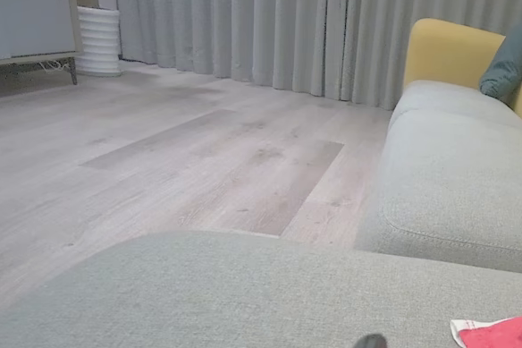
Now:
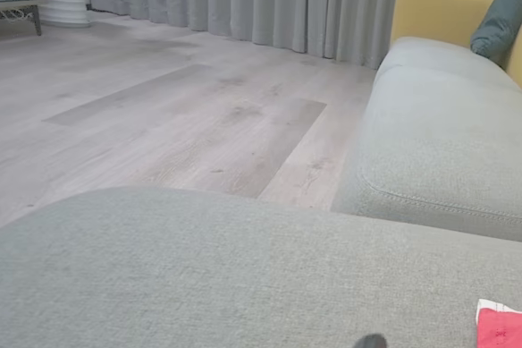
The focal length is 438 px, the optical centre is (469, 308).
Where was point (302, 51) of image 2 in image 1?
[320, 95]
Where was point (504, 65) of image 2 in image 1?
[512, 105]
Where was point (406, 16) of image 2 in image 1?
[418, 61]
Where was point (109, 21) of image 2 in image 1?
[139, 70]
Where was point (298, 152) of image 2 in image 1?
[318, 191]
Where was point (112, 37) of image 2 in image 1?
[142, 85]
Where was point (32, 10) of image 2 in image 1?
[69, 61]
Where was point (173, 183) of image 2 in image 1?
[202, 222]
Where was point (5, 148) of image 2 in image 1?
[46, 191]
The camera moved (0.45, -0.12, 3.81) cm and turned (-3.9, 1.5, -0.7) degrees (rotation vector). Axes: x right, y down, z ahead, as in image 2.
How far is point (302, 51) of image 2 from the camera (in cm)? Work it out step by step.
Match in image 1: (320, 95)
Lens distortion: small
Corrected for the turn = (320, 95) rotated by (3.9, -1.5, 0.7) degrees = (304, 53)
Parallax in x = 304 − 302 = 2 px, too small to triangulate
Depth by eye ≈ 323.1 cm
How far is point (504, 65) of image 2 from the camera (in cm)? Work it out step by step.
Match in image 1: (512, 105)
Lens distortion: small
Corrected for the turn = (512, 105) rotated by (3.9, -1.5, 0.7) degrees = (504, 69)
Parallax in y = 69 − 65 = 4 px, too small to triangulate
Depth by eye ≈ 225.6 cm
